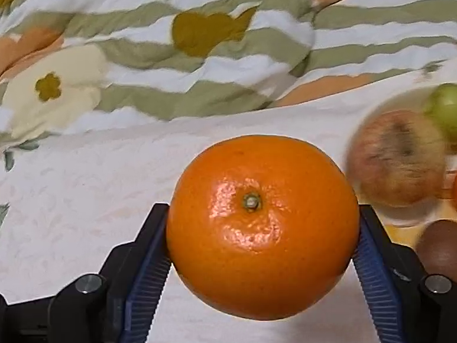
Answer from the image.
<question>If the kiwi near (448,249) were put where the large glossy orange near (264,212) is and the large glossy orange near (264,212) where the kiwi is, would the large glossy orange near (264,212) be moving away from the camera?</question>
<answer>yes</answer>
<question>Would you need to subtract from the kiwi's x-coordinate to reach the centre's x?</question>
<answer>yes</answer>
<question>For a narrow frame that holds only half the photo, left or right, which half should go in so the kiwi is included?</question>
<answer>right</answer>
